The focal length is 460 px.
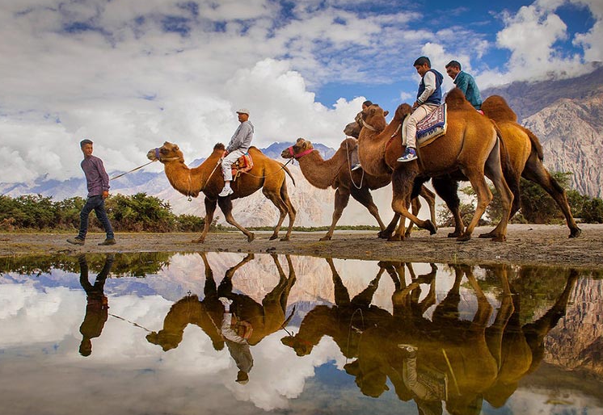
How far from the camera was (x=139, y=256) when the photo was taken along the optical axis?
25.6 ft

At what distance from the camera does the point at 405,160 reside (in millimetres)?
7002

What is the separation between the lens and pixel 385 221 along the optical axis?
30.2 metres

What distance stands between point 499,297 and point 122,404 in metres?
2.83

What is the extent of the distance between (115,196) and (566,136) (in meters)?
81.8

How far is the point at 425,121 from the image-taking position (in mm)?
7025

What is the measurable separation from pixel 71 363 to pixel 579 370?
222 cm

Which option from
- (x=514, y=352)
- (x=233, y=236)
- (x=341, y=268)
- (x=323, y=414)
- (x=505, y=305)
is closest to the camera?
(x=323, y=414)

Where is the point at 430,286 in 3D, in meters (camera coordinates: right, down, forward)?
(1.17, 0.71, 4.11)

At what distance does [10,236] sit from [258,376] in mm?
13860

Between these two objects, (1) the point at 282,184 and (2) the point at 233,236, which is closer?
(1) the point at 282,184

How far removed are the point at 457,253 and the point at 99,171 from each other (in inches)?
286

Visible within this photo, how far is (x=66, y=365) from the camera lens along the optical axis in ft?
6.76

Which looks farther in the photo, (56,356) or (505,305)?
(505,305)

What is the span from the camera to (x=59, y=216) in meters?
17.9

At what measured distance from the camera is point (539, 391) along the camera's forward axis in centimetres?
166

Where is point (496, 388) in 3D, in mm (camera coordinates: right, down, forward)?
(720, 670, 1669)

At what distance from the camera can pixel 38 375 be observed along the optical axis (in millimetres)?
1936

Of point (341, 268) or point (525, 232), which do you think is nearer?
point (341, 268)

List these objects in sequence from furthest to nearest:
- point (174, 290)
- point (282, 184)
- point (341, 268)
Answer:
point (282, 184) → point (341, 268) → point (174, 290)

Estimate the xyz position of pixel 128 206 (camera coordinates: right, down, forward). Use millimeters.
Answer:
(-6733, -47, 17762)

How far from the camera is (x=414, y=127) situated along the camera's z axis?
23.3 ft

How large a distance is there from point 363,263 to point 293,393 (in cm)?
446
